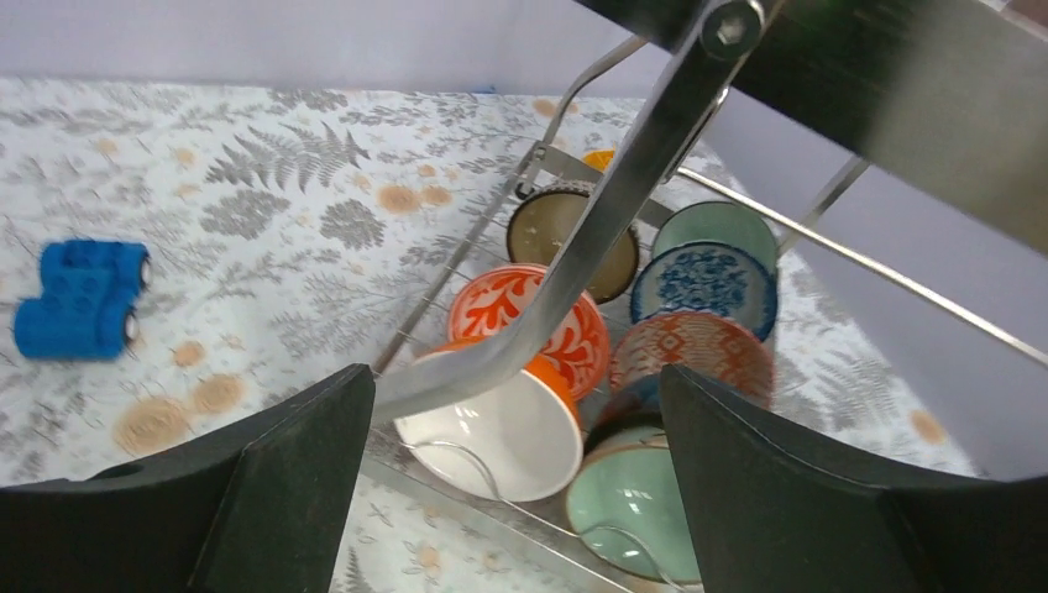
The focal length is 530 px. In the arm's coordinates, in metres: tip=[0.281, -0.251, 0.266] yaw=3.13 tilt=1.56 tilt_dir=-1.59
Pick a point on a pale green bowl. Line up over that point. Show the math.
Pale green bowl: pixel (711, 221)
Spot straight below the gripper: (397, 570)
Offset right in the picture ~ 0.218 m
Offset up in the picture ~ 0.273 m
Picture right, in the arm's axes = (cos(yaw), sin(yaw)) = (cos(3.13), sin(3.13)) = (-1.000, 0.012)
Picture up, in the arm's axes = (-sin(yaw), cos(yaw)) = (-0.012, -1.000)
Move = offset right * picture right + offset up * picture up = 0.218 * (-1.000, 0.012) + 0.273 * (-0.012, -1.000) = (-0.221, -0.270) m
Goal = tip + move = (0.281, -0.251) + (-0.221, -0.270) = (0.060, -0.521) m
Distance to move = sqrt((-0.221)**2 + (-0.270)**2) = 0.349 m
Lined up before moving (within 0.02 m)? 0.349 >= 0.02, so no
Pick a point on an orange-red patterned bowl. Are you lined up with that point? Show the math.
Orange-red patterned bowl: pixel (496, 297)
Spot straight below the gripper: (397, 570)
Offset right in the picture ~ 0.034 m
Offset up in the picture ~ 0.164 m
Picture right, in the arm's axes = (cos(yaw), sin(yaw)) = (cos(3.13), sin(3.13)) = (-1.000, 0.012)
Picture up, in the arm's axes = (-sin(yaw), cos(yaw)) = (-0.012, -1.000)
Move = offset right * picture right + offset up * picture up = 0.034 * (-1.000, 0.012) + 0.164 * (-0.012, -1.000) = (-0.036, -0.164) m
Goal = tip + move = (0.281, -0.251) + (-0.036, -0.164) = (0.245, -0.415) m
Distance to move = sqrt((-0.036)**2 + (-0.164)**2) = 0.168 m
Lined up (within 0.02 m)? 0.168 >= 0.02, so no
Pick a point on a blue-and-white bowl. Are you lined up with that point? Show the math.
Blue-and-white bowl: pixel (703, 277)
Spot straight below the gripper: (397, 570)
Offset right in the picture ~ 0.218 m
Offset up in the picture ~ 0.231 m
Picture right, in the arm's axes = (cos(yaw), sin(yaw)) = (cos(3.13), sin(3.13)) = (-1.000, 0.012)
Picture up, in the arm's axes = (-sin(yaw), cos(yaw)) = (-0.012, -1.000)
Move = offset right * picture right + offset up * picture up = 0.218 * (-1.000, 0.012) + 0.231 * (-0.012, -1.000) = (-0.221, -0.228) m
Goal = tip + move = (0.281, -0.251) + (-0.221, -0.228) = (0.060, -0.479) m
Distance to move = sqrt((-0.221)**2 + (-0.228)**2) = 0.318 m
Lined up (within 0.02 m)? 0.318 >= 0.02, so no
